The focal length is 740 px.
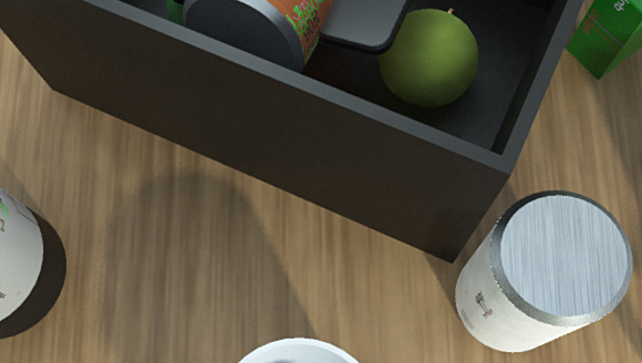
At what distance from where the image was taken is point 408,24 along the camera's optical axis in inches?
18.02

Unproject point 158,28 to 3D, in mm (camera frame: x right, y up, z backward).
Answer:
(-74, 69, -337)

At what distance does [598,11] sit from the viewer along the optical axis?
0.463m

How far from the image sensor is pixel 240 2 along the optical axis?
384 mm

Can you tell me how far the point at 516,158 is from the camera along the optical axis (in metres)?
0.312

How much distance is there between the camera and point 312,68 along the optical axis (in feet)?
1.689

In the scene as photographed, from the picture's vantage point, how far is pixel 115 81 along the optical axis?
1.425 feet

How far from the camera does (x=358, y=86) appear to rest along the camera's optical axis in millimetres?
509

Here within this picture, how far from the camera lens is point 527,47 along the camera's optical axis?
0.515 m

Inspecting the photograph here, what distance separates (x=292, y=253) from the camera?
476 mm

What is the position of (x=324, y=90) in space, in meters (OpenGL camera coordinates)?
(0.002, 0.040, -0.325)

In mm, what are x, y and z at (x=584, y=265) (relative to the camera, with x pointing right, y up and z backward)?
(122, -39, -345)
